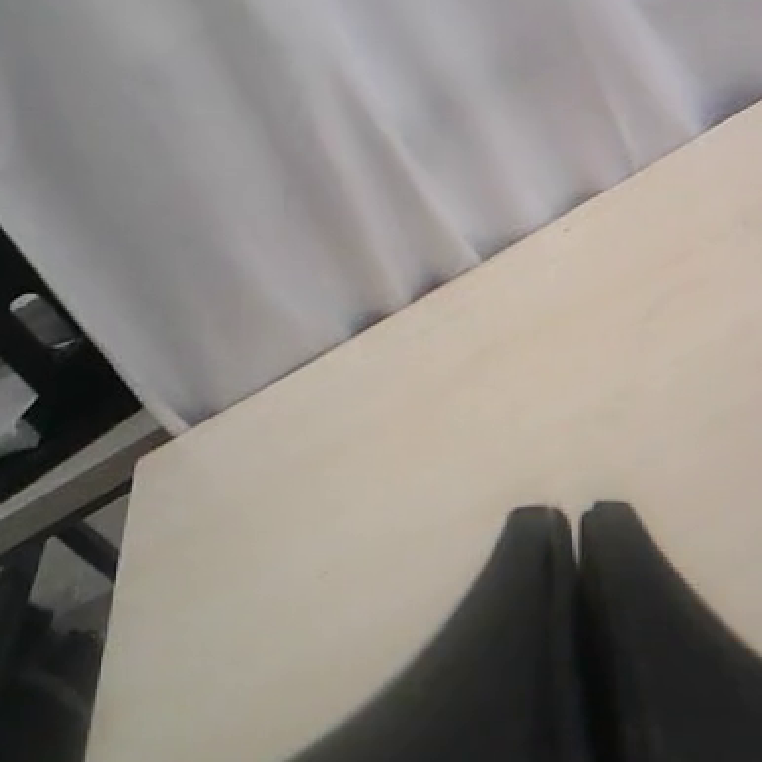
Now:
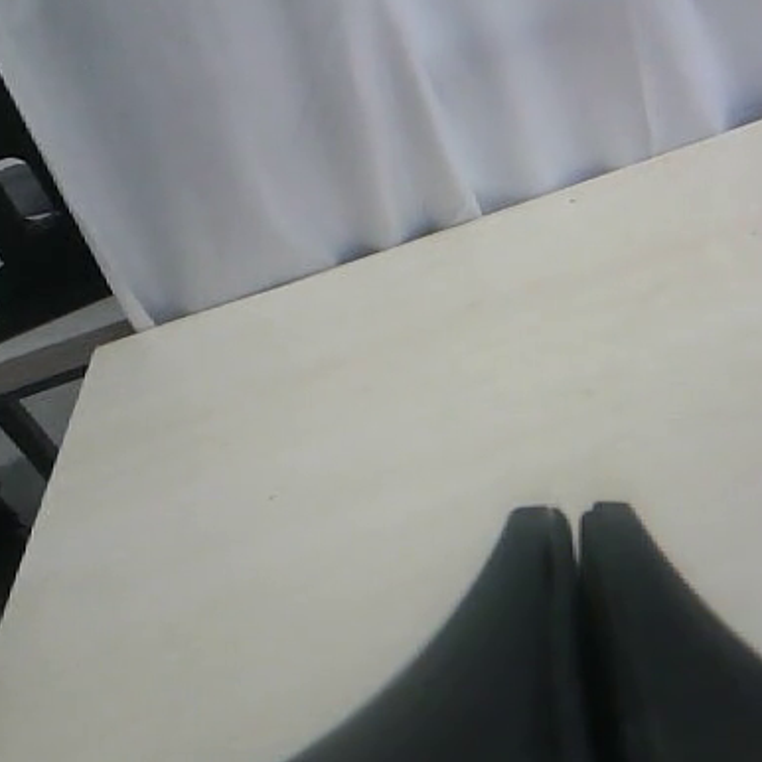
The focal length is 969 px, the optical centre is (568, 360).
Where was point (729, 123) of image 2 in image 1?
[703, 124]
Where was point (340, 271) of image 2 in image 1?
[354, 341]
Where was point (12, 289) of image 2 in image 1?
[51, 417]
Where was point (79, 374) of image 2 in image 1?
[128, 487]
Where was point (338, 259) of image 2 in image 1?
[351, 330]
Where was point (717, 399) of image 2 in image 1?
[735, 399]
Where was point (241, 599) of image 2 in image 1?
[309, 681]
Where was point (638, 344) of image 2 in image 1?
[650, 359]
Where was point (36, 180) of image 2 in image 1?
[53, 311]
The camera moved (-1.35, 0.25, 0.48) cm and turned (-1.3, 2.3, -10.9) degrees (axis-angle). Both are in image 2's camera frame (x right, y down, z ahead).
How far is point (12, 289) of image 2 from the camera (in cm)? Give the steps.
Same point in image 1: (51, 417)
Lens distortion: too large to triangulate
Depth by eye ≈ 74.8 cm
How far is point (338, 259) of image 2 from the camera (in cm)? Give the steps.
Same point in image 1: (351, 330)
Lens distortion: small
With the camera's turn undone = (351, 330) rotated by (1.3, -2.3, 10.9) degrees = (321, 263)
Shift in x = 321 − 338 = -17 px
Pixels from centre = 321 − 568 = -247 px
Depth = (focal length × move right − pixels from centre × move ahead) ÷ shift = (969 × (-1.35) − (-247) × 0.48) ÷ (-17) = (-1308.15 − (-118.56)) ÷ (-17) = -1189.59 ÷ (-17) = 70.0 cm
